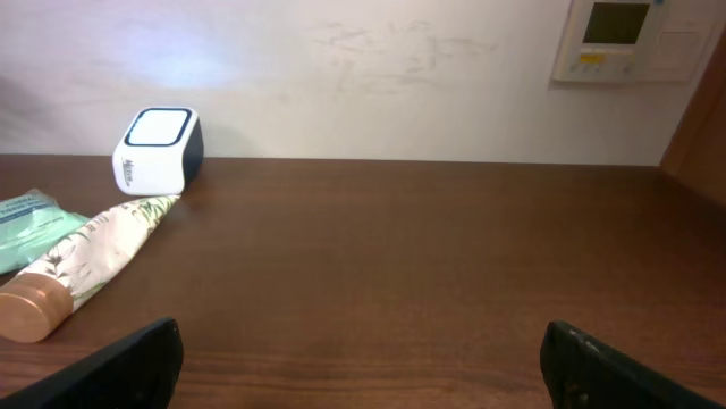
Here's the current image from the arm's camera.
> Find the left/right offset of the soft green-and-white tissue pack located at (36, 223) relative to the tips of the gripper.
left: 327 millimeters
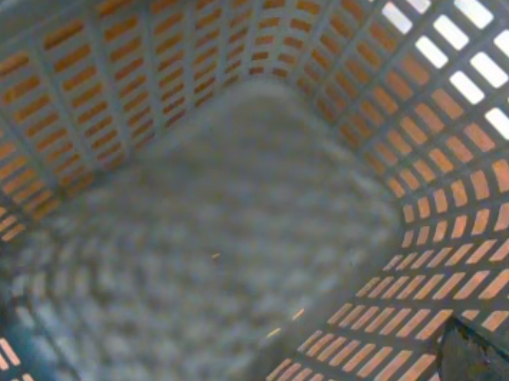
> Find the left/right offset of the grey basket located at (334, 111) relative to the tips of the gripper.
right: 117 millimeters
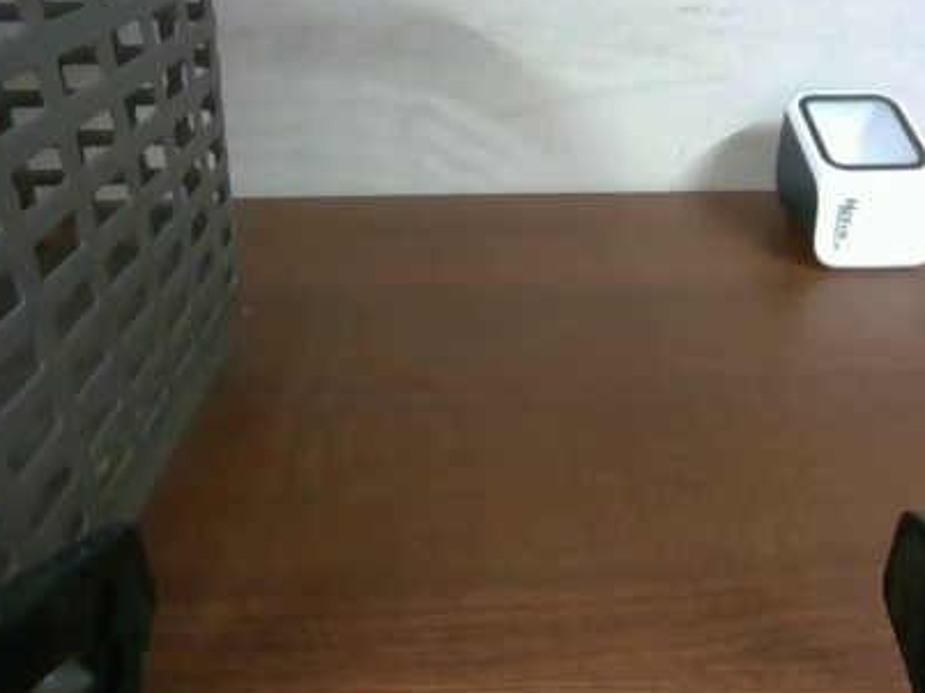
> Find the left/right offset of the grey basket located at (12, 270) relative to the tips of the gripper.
left: 143 millimeters
